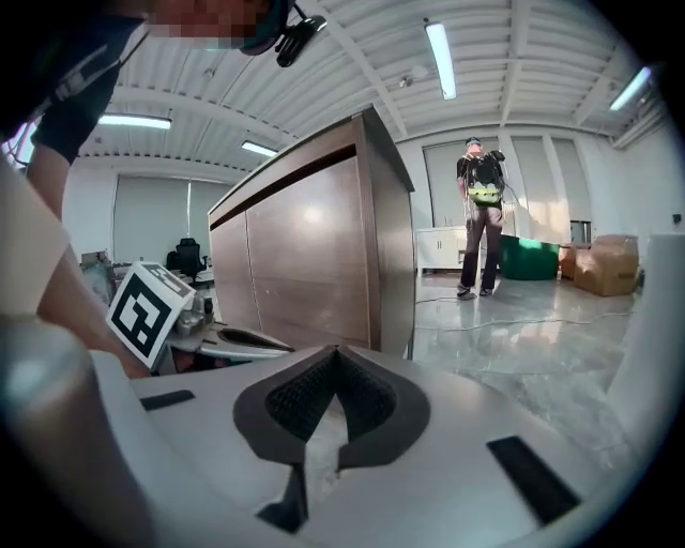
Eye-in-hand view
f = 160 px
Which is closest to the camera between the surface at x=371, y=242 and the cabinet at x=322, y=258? The surface at x=371, y=242
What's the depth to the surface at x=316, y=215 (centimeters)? 27.0 cm
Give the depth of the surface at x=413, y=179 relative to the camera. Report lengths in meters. 2.785 m
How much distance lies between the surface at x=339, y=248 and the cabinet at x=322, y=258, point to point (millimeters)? 39 mm
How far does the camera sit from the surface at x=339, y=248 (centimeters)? 25.1 cm
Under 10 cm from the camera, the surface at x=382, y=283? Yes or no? No
